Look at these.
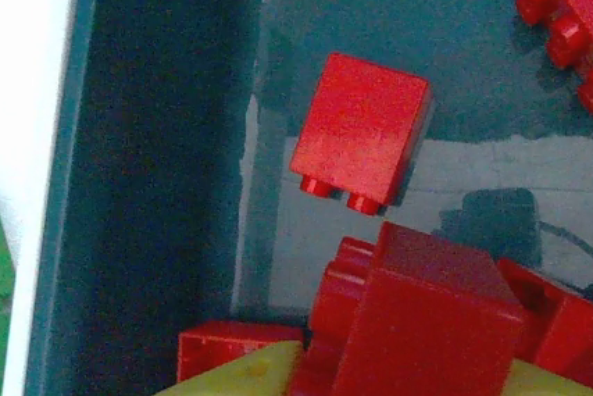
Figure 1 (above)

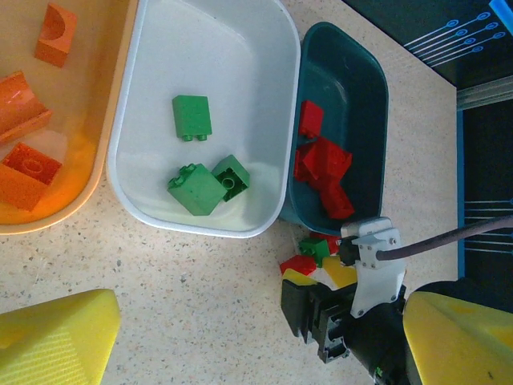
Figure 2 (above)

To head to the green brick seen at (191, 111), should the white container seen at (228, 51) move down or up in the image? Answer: down
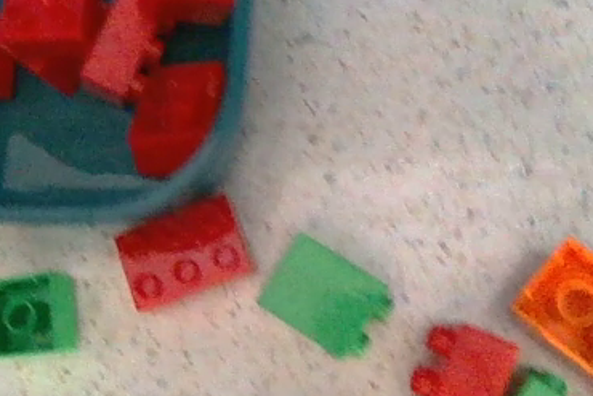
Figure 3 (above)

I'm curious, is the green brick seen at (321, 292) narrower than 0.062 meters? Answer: yes
